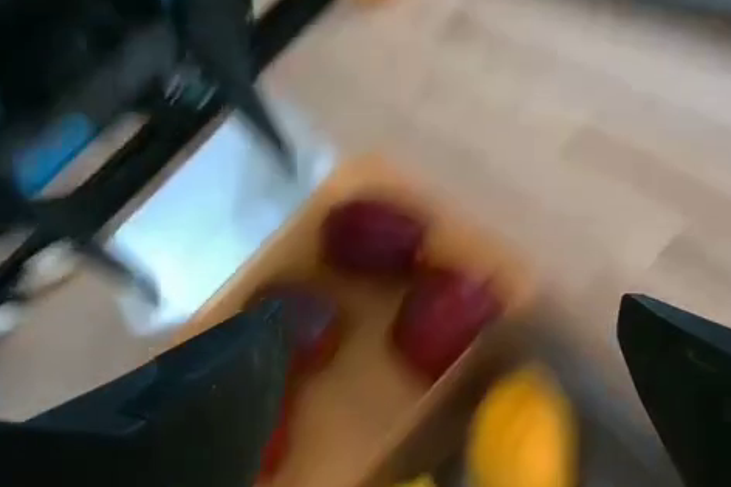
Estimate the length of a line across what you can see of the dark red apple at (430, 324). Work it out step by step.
Real span ≈ 6.7 cm
Edges: (402, 354), (474, 278)
Apparent span = √((474 - 402)² + (354 - 278)²) = 105 px
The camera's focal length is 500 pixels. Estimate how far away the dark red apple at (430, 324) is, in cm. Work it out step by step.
Distance = focal length × real span / apparent span = 500 × 6.7 / 105 = 31.9 cm
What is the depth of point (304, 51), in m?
0.617
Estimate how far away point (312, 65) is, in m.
0.596
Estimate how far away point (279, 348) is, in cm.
9.6
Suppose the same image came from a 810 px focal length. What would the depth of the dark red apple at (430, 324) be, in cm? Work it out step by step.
Distance = focal length × real span / apparent span = 810 × 6.7 / 105 = 51.7 cm
